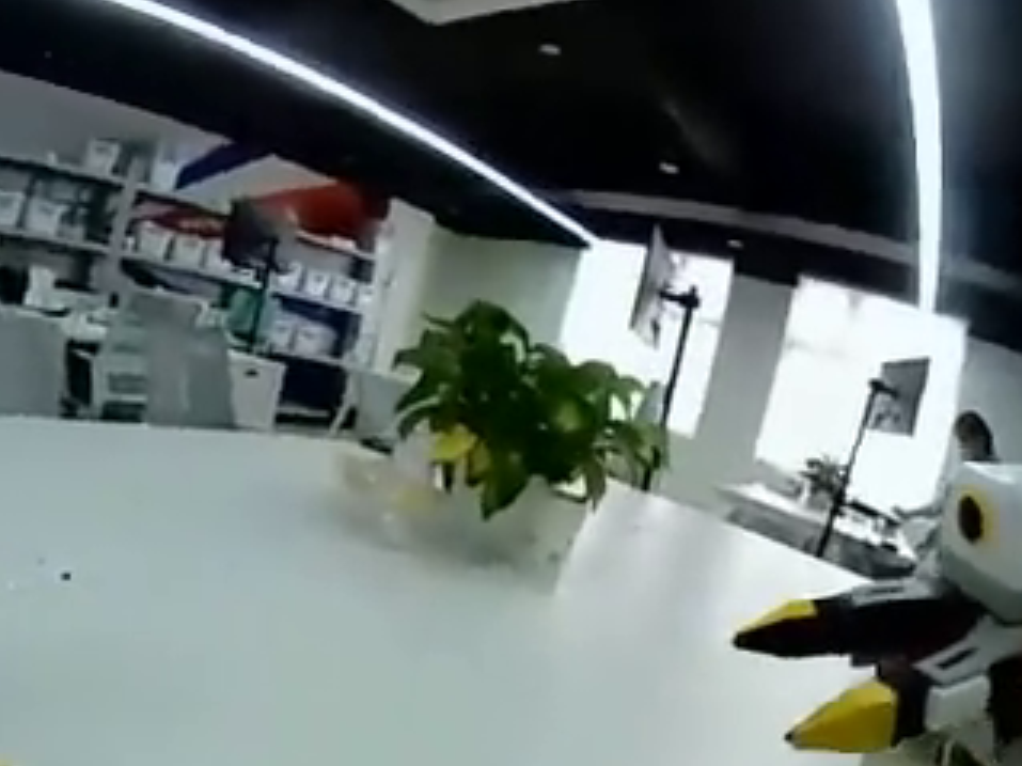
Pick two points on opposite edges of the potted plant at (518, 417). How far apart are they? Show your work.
Actual size ≈ 34.0 cm
Endpoints: (432, 320), (594, 502)
Size in the image = √((594 - 432)² + (502 - 320)²) = 244 px
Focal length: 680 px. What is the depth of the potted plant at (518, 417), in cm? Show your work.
Depth = focal length × actual size / size in the image = 680 × 34.0 / 244 = 94.8 cm
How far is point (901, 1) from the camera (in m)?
1.416
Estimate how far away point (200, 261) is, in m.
5.412
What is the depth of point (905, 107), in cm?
230.9
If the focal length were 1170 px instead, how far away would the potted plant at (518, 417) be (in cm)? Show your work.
Depth = focal length × actual size / size in the image = 1170 × 34.0 / 244 = 163.0 cm
